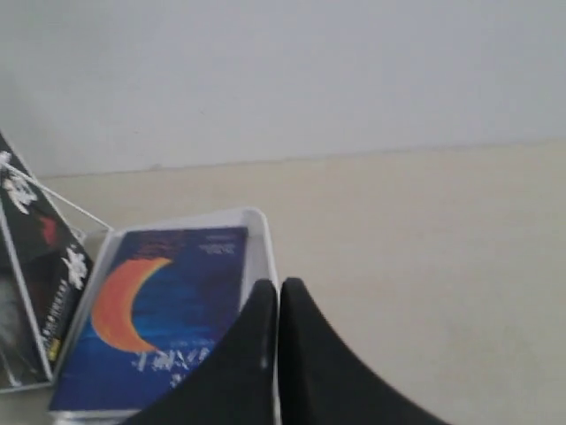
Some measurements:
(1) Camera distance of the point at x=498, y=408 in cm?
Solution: It's about 33.3 centimeters away.
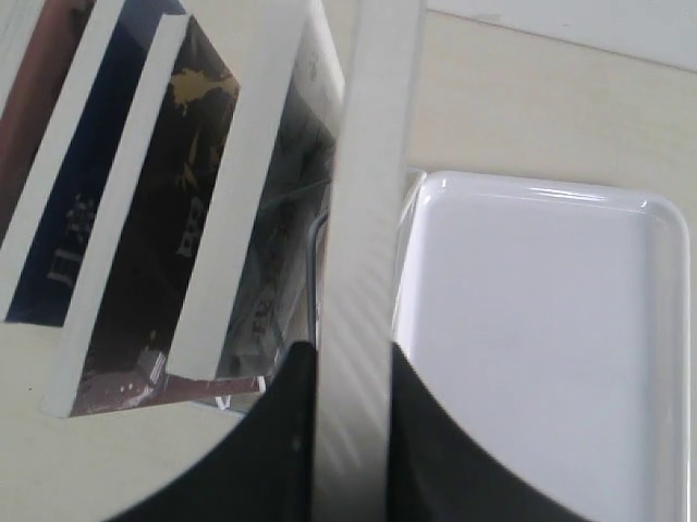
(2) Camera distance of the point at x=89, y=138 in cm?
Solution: It's about 19.9 centimeters away.
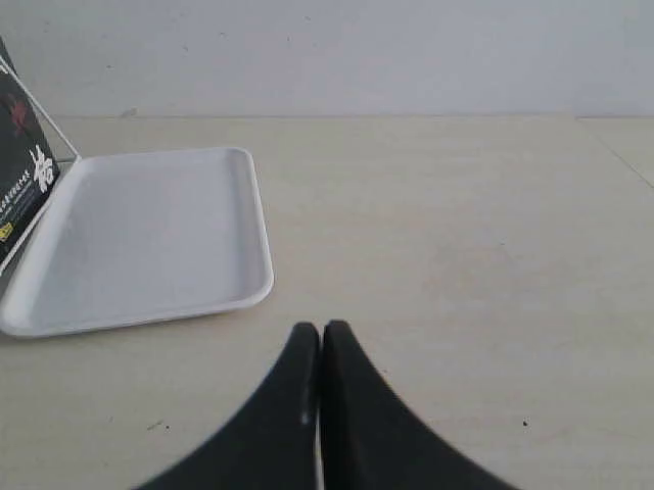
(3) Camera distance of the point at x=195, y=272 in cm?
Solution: It's about 40.9 centimeters away.
